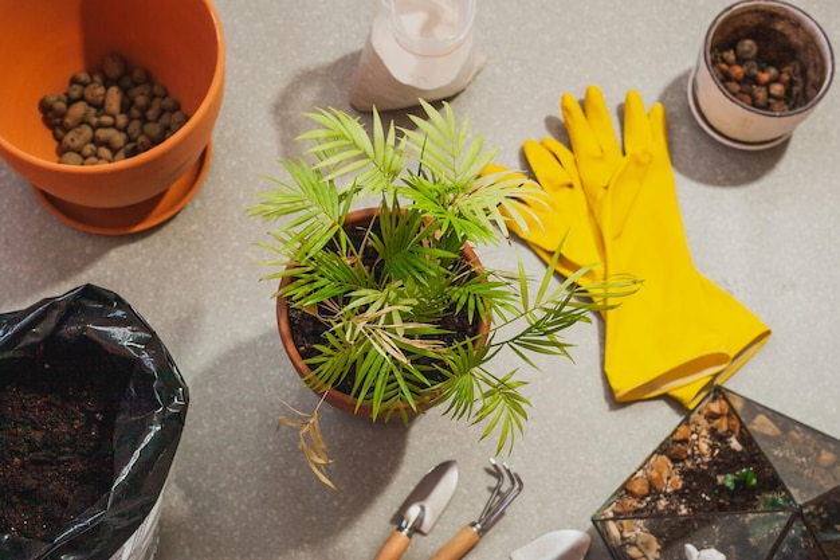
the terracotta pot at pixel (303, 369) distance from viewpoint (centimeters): 124
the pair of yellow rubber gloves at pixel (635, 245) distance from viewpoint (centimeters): 148
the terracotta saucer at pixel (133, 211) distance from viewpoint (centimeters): 142
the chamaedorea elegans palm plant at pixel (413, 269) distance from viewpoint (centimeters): 120
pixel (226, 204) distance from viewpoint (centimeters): 145
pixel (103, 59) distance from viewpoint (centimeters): 143
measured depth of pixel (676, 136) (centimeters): 152
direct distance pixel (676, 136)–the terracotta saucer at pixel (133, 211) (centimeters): 53
